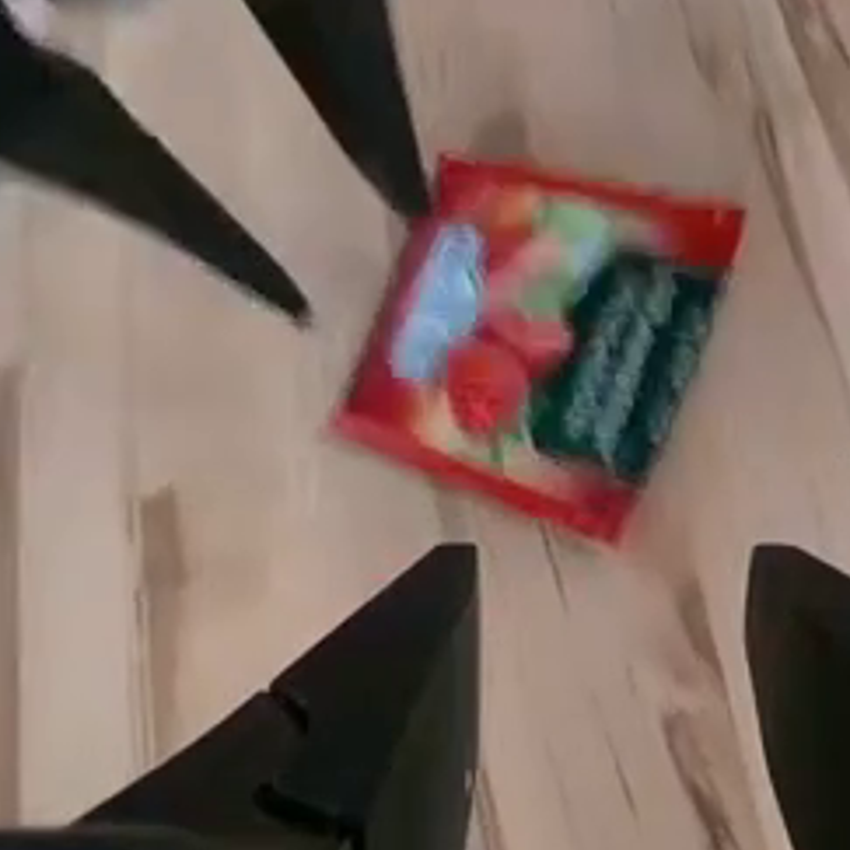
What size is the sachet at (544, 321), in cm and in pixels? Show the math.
Real size ≈ 6.6 cm
Edges: (477, 490), (602, 178)
Size in pixels = √((602 - 477)² + (490 - 178)²) = 336 px
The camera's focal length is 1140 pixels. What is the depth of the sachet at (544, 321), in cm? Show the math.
Distance from the camera = focal length · real size / size in pixels = 1140 · 6.6 / 336 = 22.4 cm
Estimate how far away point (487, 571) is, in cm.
21.6
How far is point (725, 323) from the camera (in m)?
0.205
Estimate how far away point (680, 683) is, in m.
0.191
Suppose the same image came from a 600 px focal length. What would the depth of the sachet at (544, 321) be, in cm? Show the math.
Distance from the camera = focal length · real size / size in pixels = 600 · 6.6 / 336 = 11.8 cm
